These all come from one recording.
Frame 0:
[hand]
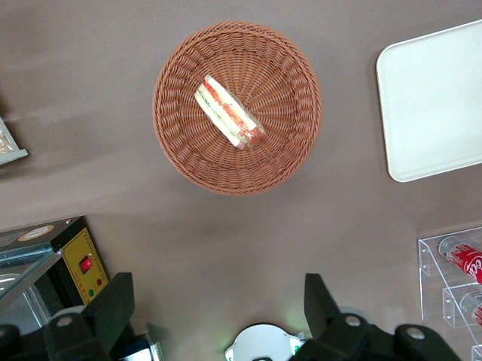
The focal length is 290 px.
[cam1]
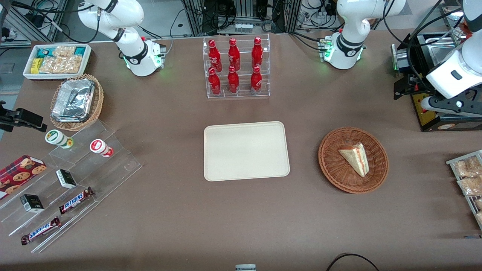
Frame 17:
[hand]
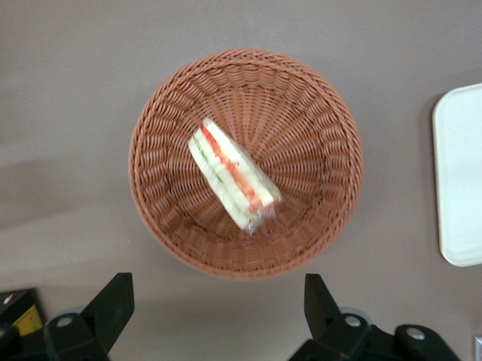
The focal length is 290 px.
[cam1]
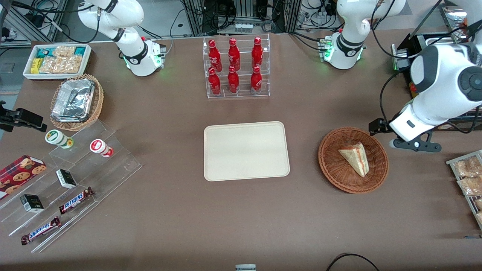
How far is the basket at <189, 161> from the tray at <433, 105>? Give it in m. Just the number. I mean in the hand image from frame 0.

0.476

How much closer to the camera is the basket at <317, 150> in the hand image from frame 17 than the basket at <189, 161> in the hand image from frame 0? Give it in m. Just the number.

0.147

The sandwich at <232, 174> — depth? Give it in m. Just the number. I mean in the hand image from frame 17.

0.321

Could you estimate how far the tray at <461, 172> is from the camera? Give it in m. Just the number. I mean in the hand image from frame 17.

0.418

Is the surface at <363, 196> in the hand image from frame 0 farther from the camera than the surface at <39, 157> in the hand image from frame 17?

Yes.

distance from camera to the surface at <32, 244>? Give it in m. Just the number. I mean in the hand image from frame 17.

0.445

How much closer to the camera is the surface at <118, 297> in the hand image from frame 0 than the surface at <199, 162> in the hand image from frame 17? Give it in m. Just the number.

0.227

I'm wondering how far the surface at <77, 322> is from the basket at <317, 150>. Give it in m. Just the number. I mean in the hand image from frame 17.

0.350

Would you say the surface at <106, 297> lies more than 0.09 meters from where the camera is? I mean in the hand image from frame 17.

Yes.

